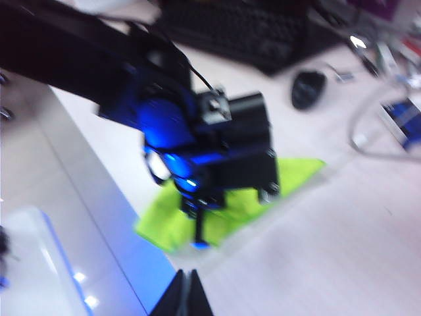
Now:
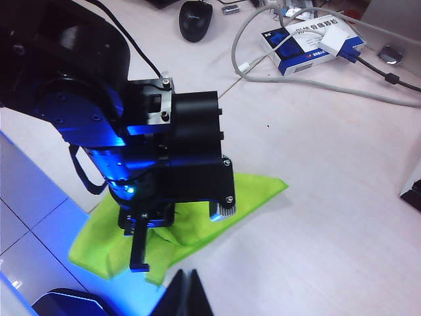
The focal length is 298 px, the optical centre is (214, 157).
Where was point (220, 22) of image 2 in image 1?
[334, 92]
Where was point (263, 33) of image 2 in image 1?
[384, 106]
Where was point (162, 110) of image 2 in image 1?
moved
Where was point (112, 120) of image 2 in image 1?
moved
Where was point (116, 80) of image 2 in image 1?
moved
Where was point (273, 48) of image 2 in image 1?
[396, 122]
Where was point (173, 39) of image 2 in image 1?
[282, 107]
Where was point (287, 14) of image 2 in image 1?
[412, 85]
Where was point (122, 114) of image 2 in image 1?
moved
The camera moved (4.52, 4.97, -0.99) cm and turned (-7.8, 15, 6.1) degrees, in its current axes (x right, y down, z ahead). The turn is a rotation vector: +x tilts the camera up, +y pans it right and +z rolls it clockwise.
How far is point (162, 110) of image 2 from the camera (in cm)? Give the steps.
Match in image 1: it moved, so can't triangulate
Depth by eye ≈ 20.7 cm
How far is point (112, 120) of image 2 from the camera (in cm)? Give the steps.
Match in image 1: it moved, so can't triangulate
Depth by eye ≈ 19.0 cm
